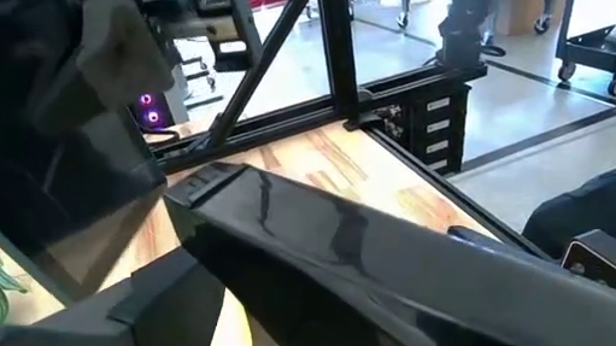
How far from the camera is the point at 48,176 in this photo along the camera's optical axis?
20.0 centimetres

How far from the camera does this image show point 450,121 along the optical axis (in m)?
0.70

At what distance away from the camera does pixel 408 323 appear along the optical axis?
0.06 metres

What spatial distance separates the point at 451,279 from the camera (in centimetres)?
6.1

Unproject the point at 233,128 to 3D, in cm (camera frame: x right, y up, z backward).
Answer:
(-11.8, 7.0, -61.5)

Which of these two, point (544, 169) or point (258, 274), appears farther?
point (544, 169)

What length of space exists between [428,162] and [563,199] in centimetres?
25.7

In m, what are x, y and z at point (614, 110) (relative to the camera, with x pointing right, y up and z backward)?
(1.354, 0.277, -1.719)

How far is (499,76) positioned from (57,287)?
2441 millimetres

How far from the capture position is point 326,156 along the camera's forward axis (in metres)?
0.57

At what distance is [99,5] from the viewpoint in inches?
8.51

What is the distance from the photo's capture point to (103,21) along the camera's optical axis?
0.696 feet

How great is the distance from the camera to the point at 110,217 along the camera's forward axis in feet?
0.77

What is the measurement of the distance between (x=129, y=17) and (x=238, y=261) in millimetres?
193

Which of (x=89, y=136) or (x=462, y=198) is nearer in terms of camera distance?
(x=89, y=136)

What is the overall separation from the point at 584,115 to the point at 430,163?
141.9 centimetres

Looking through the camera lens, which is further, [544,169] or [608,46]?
[608,46]

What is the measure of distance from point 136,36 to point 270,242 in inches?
7.80

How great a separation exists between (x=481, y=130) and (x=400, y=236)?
1873 mm

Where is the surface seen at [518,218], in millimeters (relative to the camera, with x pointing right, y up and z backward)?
(689, -150, -1268)

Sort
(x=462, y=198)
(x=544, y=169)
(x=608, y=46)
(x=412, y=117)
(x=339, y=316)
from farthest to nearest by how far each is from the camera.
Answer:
(x=608, y=46) → (x=544, y=169) → (x=412, y=117) → (x=462, y=198) → (x=339, y=316)

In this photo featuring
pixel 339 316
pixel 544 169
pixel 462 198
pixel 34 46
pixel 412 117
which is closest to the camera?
pixel 339 316

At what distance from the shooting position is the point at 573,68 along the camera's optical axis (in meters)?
1.84
